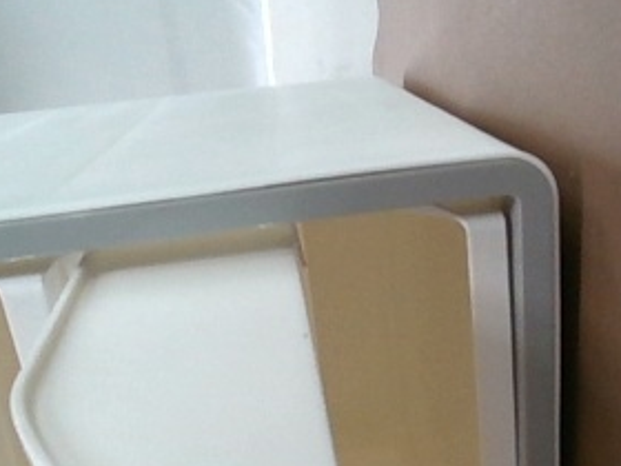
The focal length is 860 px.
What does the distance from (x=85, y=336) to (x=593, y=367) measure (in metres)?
0.14

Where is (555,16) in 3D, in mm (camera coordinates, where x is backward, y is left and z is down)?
(-260, -74, -65)

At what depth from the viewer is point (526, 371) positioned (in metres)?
0.26

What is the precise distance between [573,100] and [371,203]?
0.07 metres

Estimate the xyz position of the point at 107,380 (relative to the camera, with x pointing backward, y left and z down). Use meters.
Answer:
(-0.186, 0.042, 0.032)

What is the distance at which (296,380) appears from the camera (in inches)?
6.93

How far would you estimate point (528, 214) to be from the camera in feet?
0.82

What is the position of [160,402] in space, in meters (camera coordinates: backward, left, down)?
(-0.175, 0.030, 0.034)

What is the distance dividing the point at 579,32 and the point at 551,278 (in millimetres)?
71

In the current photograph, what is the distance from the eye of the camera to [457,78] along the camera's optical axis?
40.5cm

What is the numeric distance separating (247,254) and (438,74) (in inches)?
9.03

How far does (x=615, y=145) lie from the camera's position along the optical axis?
21.9 cm

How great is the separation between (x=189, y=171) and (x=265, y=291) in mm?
67

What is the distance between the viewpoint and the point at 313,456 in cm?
15.1

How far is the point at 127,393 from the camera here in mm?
180

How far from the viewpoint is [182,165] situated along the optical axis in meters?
0.30

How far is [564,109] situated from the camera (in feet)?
0.85
